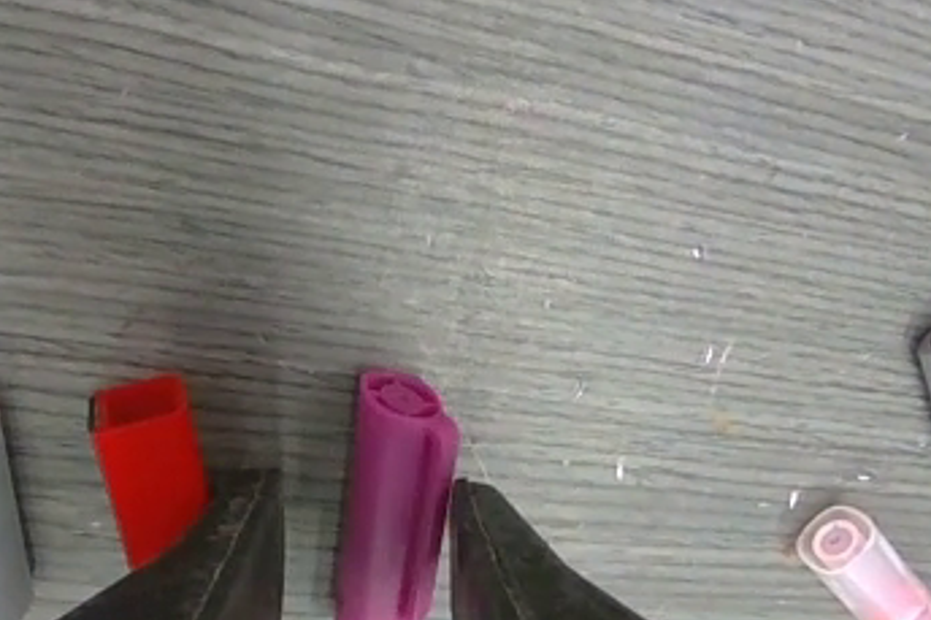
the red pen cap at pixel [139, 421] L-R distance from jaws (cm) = left by 2.8
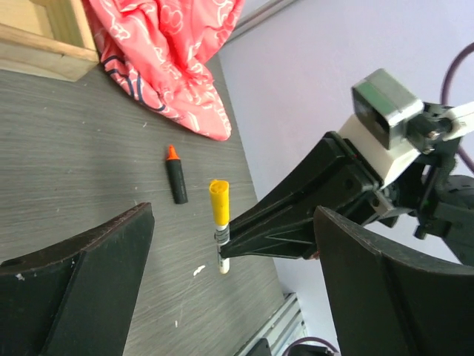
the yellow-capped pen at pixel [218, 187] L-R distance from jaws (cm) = left by 1.0
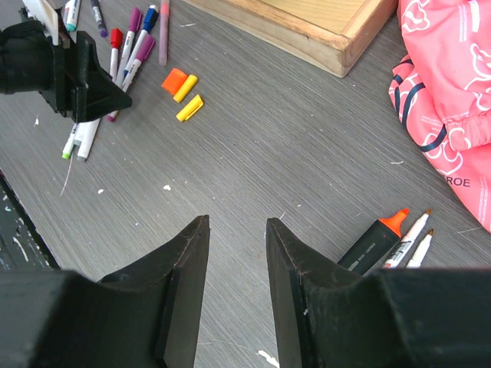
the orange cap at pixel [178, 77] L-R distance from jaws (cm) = left by 8.3
